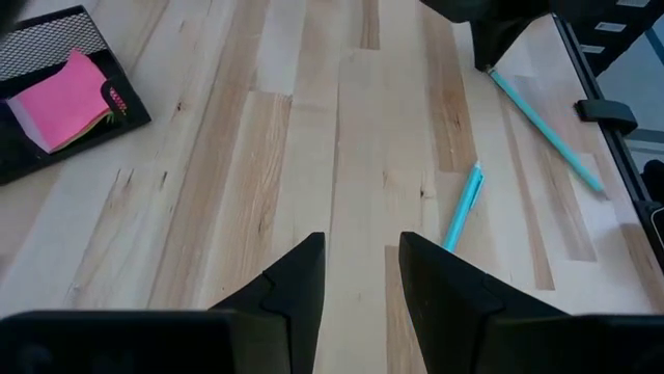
The spot at x=170, y=55 appears at a camera distance of 13in.
The spot at x=268, y=252 appears at a camera distance of 10in.
The spot at x=411, y=136 has a depth from the camera of 13in.
The distance from the camera to the spot at x=99, y=264 is 9in.
The camera is separated from the spot at x=88, y=298 by 9in.
Between the spot at x=88, y=298 and the spot at x=194, y=267, the distance is 3in.
